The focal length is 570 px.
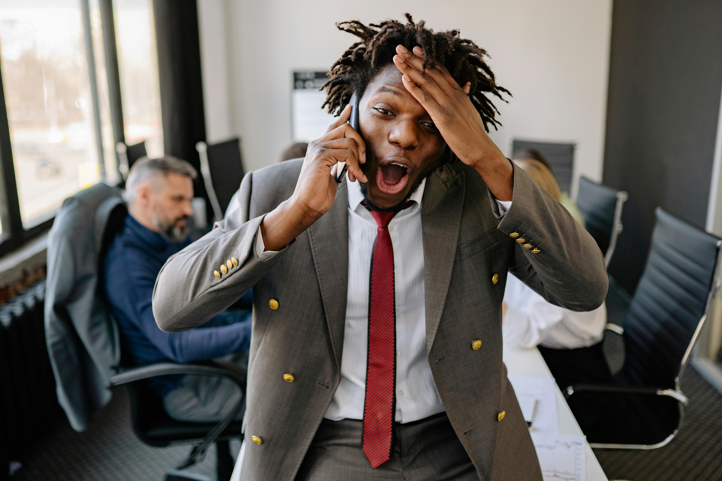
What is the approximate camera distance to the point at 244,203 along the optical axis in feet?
3.76

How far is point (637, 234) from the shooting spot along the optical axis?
4.22 meters

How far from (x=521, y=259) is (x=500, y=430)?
14.2 inches

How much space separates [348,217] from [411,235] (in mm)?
141

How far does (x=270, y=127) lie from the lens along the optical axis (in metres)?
5.90

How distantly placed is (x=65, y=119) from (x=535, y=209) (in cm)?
362

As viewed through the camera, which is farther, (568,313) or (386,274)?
(568,313)

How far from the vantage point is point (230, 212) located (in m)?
1.25

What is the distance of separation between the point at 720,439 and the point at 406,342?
2.27 m

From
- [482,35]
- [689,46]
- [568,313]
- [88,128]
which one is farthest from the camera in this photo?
[482,35]

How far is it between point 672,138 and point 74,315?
3.67m

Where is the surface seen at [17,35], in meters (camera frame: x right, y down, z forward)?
(-1.89, -1.13, 3.12)

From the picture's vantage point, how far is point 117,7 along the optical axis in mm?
4594

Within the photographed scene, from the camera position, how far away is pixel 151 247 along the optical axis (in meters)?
2.22

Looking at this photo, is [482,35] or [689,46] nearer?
[689,46]

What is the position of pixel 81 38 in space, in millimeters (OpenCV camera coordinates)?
(-2002, -1449, 4051)

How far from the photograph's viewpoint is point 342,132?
1076 millimetres

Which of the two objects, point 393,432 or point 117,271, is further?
point 117,271

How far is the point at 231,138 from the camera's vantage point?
17.2 ft

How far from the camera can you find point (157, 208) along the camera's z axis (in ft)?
7.86

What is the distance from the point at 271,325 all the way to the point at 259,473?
0.30 m

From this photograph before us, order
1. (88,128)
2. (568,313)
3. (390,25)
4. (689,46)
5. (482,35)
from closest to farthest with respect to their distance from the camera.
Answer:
(390,25), (568,313), (689,46), (88,128), (482,35)

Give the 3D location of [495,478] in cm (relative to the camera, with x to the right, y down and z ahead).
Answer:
(27, 48, 115)
